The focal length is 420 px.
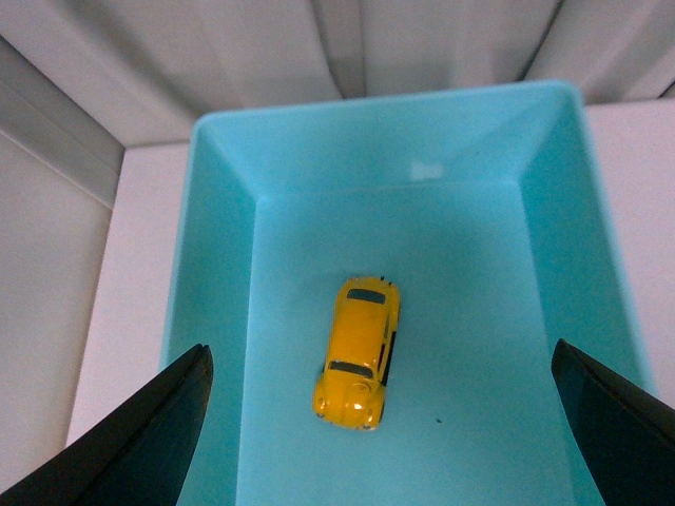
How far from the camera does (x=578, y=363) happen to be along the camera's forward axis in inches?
3.60

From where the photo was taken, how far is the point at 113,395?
326 millimetres

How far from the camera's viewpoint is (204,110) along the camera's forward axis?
0.35 meters

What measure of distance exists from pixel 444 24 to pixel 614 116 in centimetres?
20.2

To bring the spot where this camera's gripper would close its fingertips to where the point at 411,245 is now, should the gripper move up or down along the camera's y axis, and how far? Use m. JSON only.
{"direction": "up", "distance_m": 0.033}

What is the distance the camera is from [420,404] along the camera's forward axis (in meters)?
0.29

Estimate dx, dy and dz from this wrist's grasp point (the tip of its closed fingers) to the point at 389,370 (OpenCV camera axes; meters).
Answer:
(0.029, 0.058, 0.198)

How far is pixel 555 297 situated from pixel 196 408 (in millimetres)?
259

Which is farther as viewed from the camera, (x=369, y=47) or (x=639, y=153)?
(x=639, y=153)

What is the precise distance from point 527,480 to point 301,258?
0.723ft

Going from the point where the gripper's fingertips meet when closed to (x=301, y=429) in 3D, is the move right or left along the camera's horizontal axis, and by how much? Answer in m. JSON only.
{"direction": "left", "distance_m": 0.034}

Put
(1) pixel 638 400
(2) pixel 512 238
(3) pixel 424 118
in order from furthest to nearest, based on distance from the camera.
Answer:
(2) pixel 512 238
(3) pixel 424 118
(1) pixel 638 400

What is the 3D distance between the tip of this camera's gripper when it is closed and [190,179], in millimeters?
201

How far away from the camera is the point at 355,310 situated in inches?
10.90

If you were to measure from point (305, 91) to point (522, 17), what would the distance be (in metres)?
0.16

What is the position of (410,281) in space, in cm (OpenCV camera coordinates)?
(5.6, 1.7, 32.3)

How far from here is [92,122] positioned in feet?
1.17

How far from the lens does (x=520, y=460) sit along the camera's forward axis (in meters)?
0.27

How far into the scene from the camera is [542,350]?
0.971 feet

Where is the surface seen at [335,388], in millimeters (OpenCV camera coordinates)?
(-1, 83, 271)

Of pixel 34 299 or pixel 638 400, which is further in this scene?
pixel 34 299

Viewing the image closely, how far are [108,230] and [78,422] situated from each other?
0.17 meters

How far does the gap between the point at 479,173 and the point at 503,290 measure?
0.10m

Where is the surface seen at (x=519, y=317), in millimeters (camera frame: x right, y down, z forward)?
(133, 43, 306)

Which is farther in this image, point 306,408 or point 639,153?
point 639,153

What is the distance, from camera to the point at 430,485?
273 millimetres

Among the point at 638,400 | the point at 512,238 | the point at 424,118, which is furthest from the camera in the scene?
the point at 512,238
